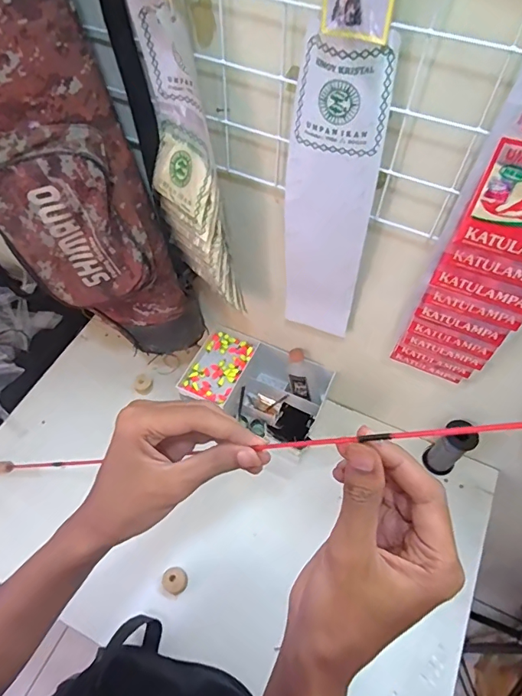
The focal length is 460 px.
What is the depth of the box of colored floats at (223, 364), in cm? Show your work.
Edges: (236, 332), (198, 400)
True size ≈ 13.4 cm
Size in pixels = √((236 − 198)² + (400 − 332)²) = 78 px
Depth = focal length × true size / size in pixels = 460 × 13.4 / 78 = 79.0 cm
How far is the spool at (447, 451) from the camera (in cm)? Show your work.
Edges: (426, 469), (472, 425)
True size ≈ 10.3 cm
Size in pixels = √((472 − 426)² + (469 − 425)²) = 64 px
Depth = focal length × true size / size in pixels = 460 × 10.3 / 64 = 74.0 cm
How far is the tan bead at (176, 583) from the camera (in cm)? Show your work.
Edges: (174, 567), (174, 596)
True size ≈ 4.3 cm
Size in pixels = 596 − 567 = 29 px
Depth = focal length × true size / size in pixels = 460 × 4.3 / 29 = 68.2 cm
